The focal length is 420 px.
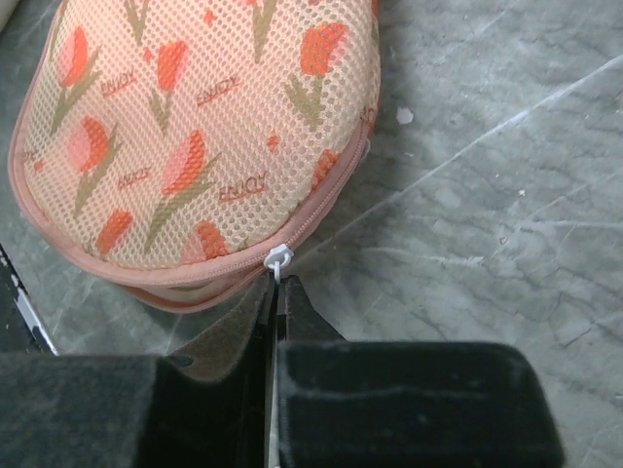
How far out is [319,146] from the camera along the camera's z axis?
0.143m

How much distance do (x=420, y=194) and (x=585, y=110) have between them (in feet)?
0.205

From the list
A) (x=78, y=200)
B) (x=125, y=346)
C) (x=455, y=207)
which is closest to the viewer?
(x=455, y=207)

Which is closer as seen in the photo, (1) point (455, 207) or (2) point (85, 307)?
(1) point (455, 207)

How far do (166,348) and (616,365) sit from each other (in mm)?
191

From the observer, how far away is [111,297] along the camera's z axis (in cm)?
24.0

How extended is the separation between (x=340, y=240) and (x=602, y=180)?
96 millimetres

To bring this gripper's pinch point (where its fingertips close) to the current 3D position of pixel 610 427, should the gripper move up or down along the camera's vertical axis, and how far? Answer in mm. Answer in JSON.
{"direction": "down", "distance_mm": 42}

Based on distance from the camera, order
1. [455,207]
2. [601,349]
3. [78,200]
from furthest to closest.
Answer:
[78,200] → [455,207] → [601,349]

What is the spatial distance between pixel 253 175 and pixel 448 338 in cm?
9.3

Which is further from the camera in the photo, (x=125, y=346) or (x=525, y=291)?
(x=125, y=346)

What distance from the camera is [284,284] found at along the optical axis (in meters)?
0.129

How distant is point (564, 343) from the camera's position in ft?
0.464

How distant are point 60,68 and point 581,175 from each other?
23.3 centimetres

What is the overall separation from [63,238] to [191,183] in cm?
6.9

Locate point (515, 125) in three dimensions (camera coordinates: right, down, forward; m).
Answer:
(0.075, -0.040, 0.158)

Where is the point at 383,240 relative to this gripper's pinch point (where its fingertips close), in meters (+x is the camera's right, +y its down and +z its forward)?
(0.040, -0.015, 0.025)

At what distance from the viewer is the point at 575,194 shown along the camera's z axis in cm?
14.6

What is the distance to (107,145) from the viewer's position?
0.614 feet

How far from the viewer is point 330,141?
14.2cm

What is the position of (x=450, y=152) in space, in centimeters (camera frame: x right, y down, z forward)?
(5.4, -3.2, 16.7)

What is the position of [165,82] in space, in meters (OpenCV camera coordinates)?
(-0.063, -0.066, 0.180)

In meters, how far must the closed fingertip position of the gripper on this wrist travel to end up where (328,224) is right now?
0.047

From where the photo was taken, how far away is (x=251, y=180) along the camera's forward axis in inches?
5.90

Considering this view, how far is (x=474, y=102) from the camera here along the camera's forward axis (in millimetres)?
165

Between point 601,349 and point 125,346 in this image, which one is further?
point 125,346

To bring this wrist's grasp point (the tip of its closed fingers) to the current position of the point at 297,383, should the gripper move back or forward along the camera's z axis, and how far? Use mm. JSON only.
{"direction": "back", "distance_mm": 117}
